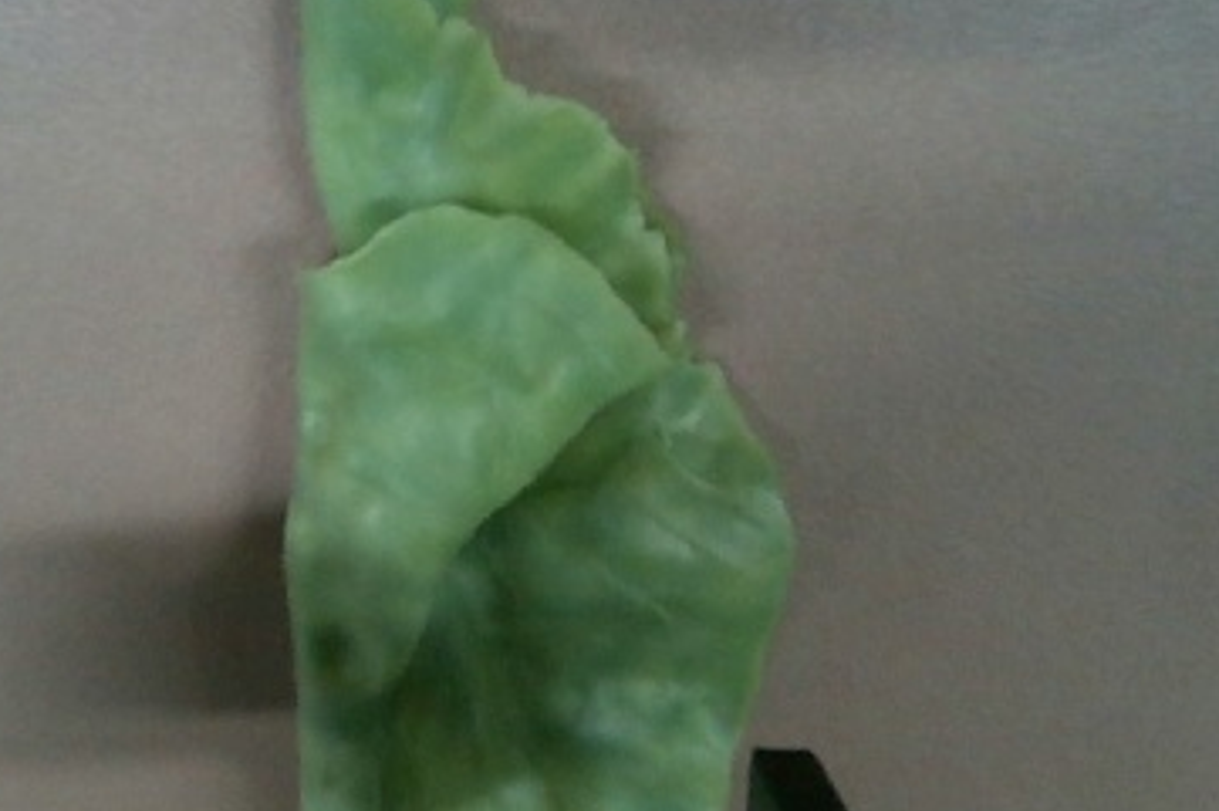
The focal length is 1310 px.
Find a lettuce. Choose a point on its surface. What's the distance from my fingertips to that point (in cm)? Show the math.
Where the fingertips would meet: pixel (364, 810), depth ≈ 16.4 cm
Lettuce: pixel (538, 522), depth ≈ 16.7 cm
Ahead = object depth - fingertip depth = 16.7 - 16.4 = 0.3 cm
Right of the fingertips ≈ 2.2 cm
Down from the fingertips ≈ -3.6 cm
Total distance = √(ahead² + right² + down²) = √(0.3² + 2.2² + (-3.6)²) = 4.2 cm
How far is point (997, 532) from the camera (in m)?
0.180
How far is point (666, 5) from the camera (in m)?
0.158
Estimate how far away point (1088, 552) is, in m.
0.181
